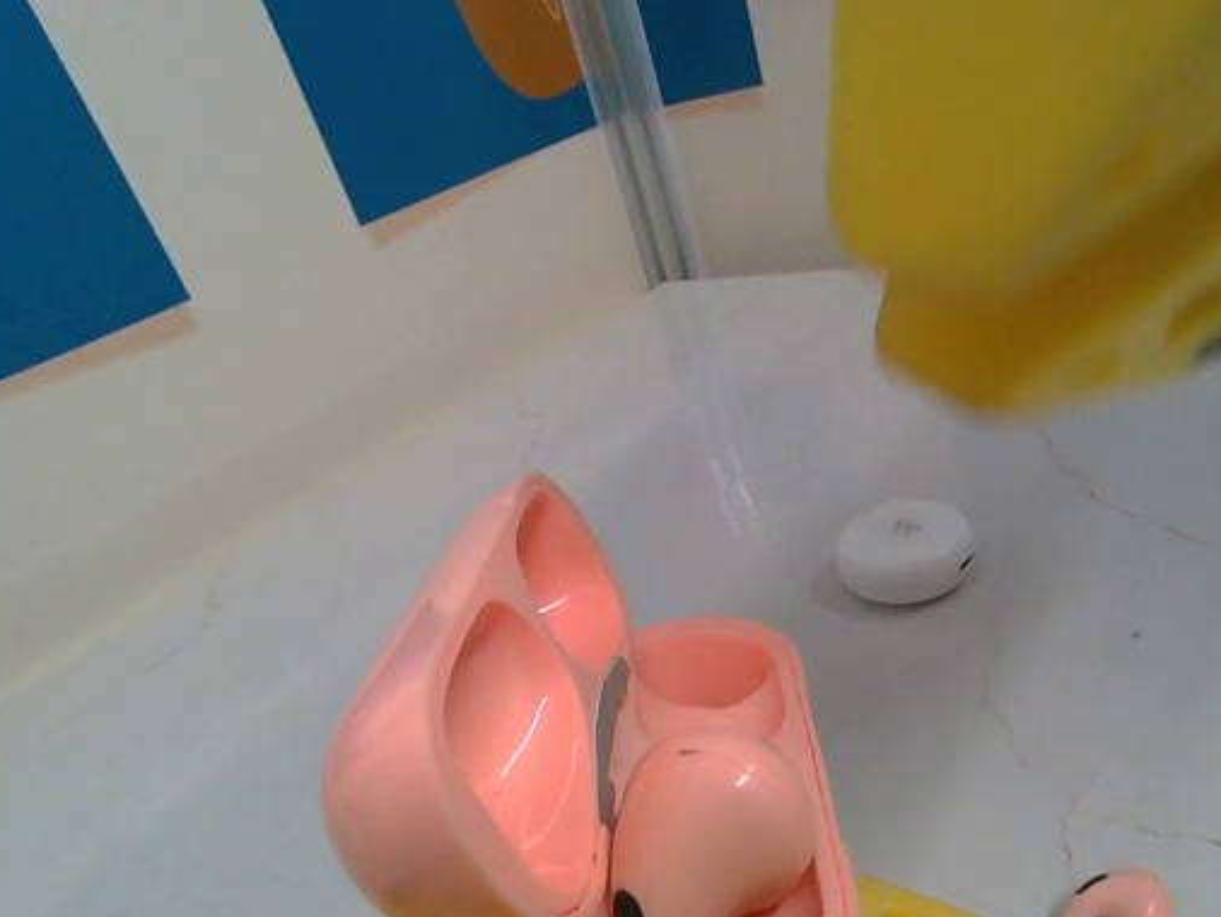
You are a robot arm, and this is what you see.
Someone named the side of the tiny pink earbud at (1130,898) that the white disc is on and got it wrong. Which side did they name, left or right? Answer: right
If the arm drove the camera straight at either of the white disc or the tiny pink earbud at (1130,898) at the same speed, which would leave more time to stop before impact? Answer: the white disc
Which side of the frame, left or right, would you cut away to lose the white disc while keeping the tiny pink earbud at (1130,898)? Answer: left
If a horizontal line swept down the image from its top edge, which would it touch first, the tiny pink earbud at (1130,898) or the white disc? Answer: the white disc
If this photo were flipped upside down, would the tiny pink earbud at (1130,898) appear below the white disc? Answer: no
